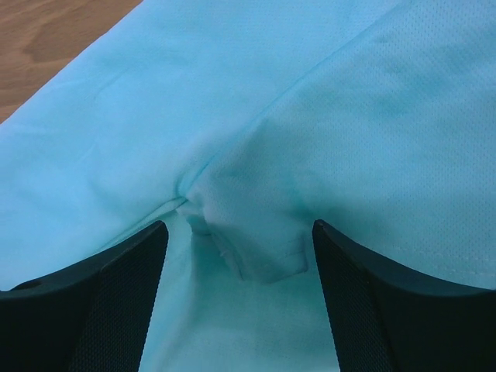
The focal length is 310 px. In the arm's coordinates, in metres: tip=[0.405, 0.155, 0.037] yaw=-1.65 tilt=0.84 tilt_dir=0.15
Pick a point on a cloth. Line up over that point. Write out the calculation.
Cloth: at (238, 122)
Going straight down, the gripper lands at: (239, 226)
Offset right in the picture: about -0.003 m
Offset up in the picture: about 0.054 m
Picture right, in the arm's axes = (cos(yaw), sin(yaw)) = (cos(-1.65), sin(-1.65)) = (-0.079, -0.997)
Picture up, in the arm's axes = (-sin(yaw), cos(yaw)) = (0.997, -0.079)
Move = offset right * picture right + offset up * picture up = -0.003 * (-0.079, -0.997) + 0.054 * (0.997, -0.079) = (0.054, -0.001) m
Goal = tip + move = (0.405, 0.155) + (0.054, -0.001) = (0.459, 0.154) m
Length of the move = sqrt(0.054^2 + (-0.001)^2) = 0.054 m
Lined up before moving (within 0.02 m)? 0.054 >= 0.02, so no
